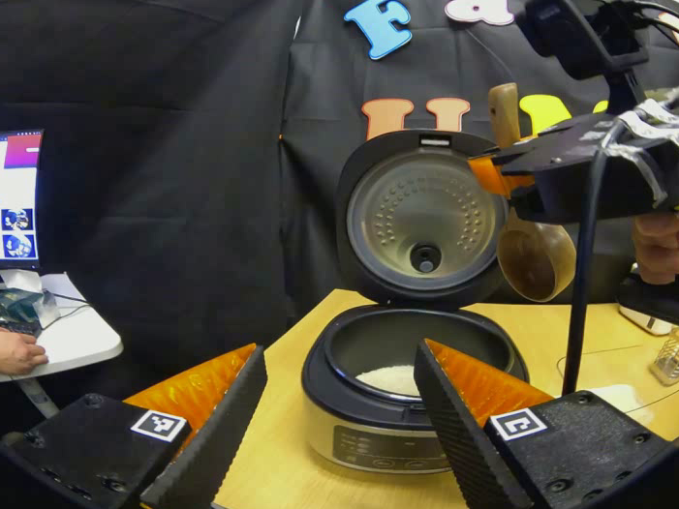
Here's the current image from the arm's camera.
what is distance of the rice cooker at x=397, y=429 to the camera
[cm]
18.4
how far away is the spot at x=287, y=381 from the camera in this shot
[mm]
439
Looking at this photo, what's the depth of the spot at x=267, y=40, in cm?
77.6
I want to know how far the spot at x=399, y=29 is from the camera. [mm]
715
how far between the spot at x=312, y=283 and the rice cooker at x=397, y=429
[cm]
82.1
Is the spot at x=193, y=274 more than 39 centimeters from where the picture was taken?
yes
